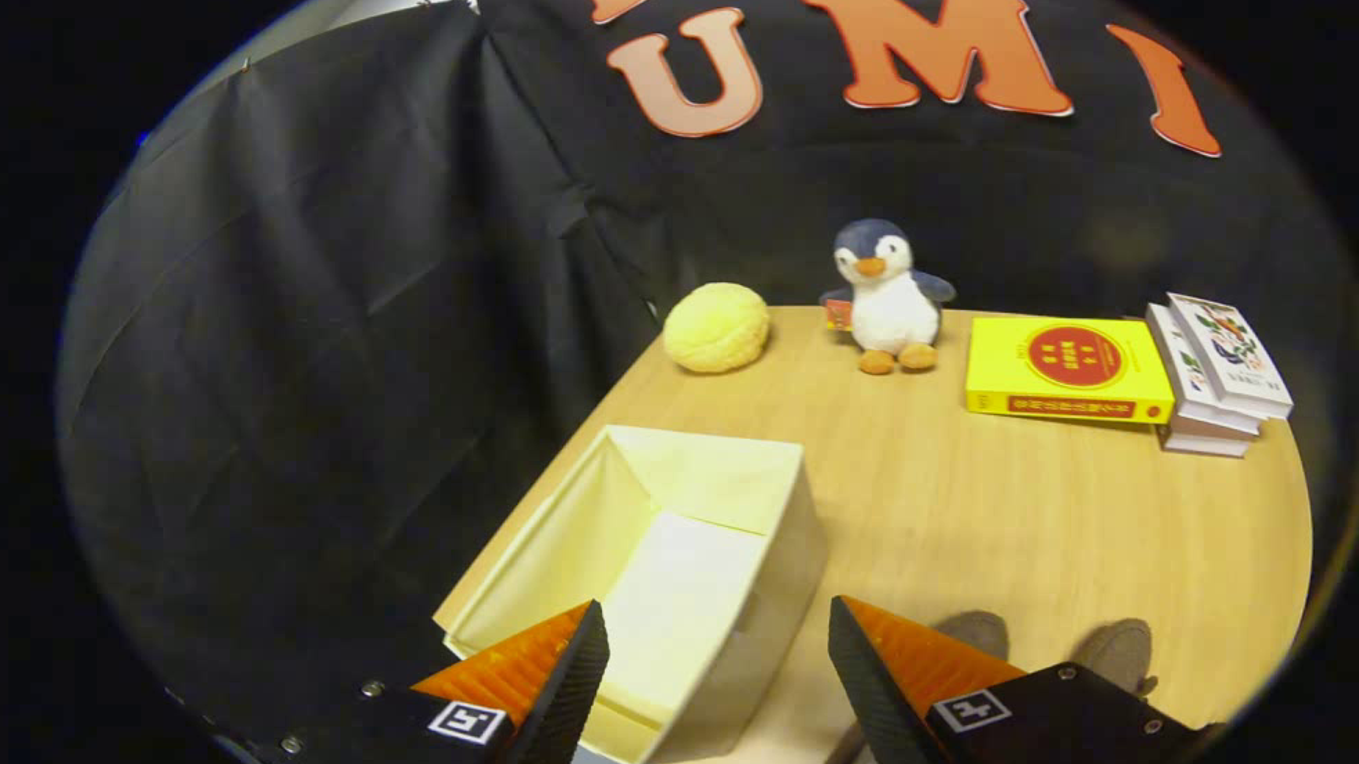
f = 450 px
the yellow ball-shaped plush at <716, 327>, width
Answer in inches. About 6.3 in
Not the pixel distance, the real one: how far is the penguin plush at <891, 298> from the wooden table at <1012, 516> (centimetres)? About 33.9 cm
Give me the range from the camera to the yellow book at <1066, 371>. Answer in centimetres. About 40.3 cm
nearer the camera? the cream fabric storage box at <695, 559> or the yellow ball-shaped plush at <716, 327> The cream fabric storage box
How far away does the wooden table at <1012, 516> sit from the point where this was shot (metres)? About 0.367 m
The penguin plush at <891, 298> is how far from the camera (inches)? About 20.9 in
